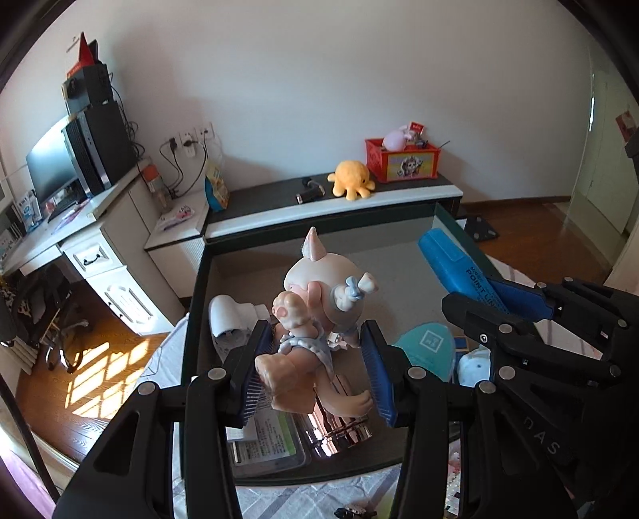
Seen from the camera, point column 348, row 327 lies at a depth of 0.104 metres.
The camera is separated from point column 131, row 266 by 0.786 metres.
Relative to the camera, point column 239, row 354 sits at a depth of 0.085 metres.
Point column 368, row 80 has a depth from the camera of 0.912 metres.
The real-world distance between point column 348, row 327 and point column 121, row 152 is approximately 1.206 metres.
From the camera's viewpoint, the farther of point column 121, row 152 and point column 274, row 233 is point column 121, row 152.
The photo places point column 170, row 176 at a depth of 1.035 metres.
